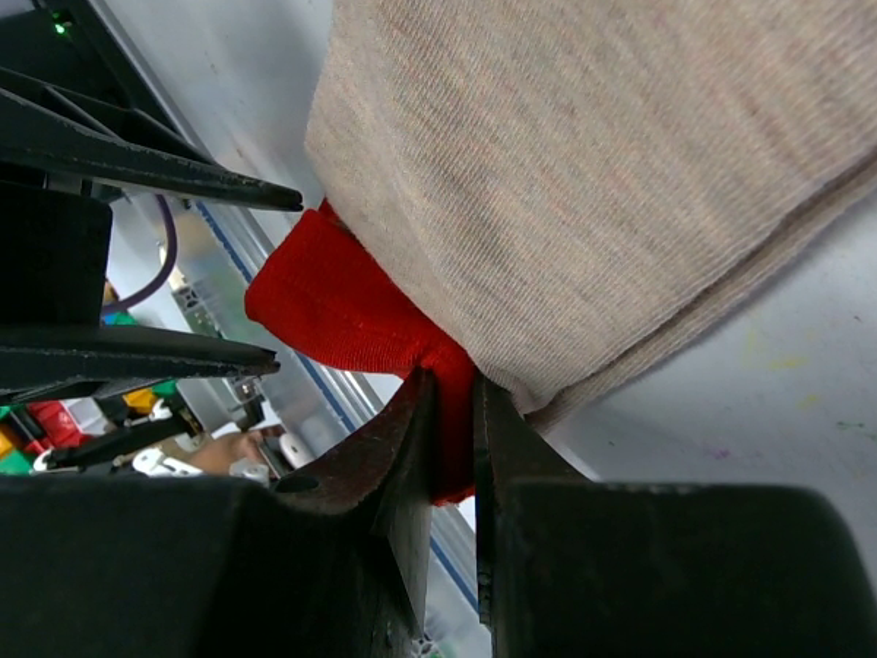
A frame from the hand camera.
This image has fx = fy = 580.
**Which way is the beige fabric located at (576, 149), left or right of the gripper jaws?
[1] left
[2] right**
2

